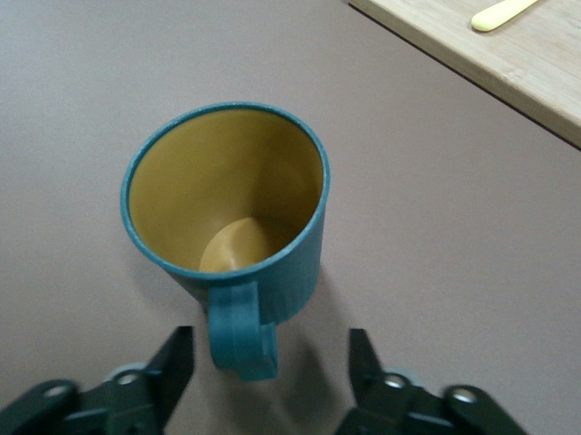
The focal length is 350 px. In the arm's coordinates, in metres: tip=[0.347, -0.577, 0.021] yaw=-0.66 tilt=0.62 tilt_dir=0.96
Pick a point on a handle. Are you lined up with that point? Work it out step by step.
Handle: pixel (241, 336)
Where the gripper would land if lowered vertically: (271, 354)
Offset right in the image ≈ -0.004 m
Offset up in the image ≈ -0.003 m
Image right, in the arm's axes = (cos(yaw), sin(yaw)) = (cos(-0.66), sin(-0.66)) = (0.790, -0.613)
Image up, in the arm's axes = (-sin(yaw), cos(yaw)) = (0.613, 0.790)
Move = offset right * image right + offset up * image up = -0.004 * (0.790, -0.613) + (-0.003) * (0.613, 0.790) = (-0.005, 0.000) m
Goal = tip + move = (0.347, -0.577) + (-0.005, 0.000) = (0.342, -0.577) m
Length of the move = sqrt((-0.005)^2 + 0.000^2) = 0.005 m
Lined up (within 0.02 m)? 0.005 < 0.02, so yes
